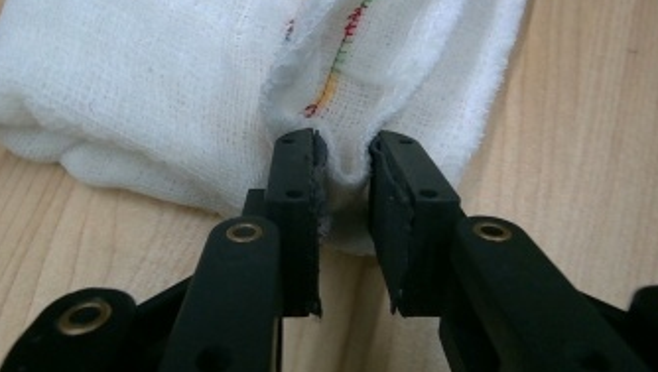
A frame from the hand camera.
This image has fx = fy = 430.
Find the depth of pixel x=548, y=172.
About 4.7 inches.
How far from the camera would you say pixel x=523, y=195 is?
About 4.6 inches.
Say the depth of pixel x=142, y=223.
About 4.6 inches.
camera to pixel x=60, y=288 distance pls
About 4.3 inches.
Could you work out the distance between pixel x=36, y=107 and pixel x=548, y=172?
About 5.4 inches.
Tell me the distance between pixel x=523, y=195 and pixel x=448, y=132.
About 1.1 inches.
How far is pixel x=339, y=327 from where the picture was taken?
About 4.1 inches.
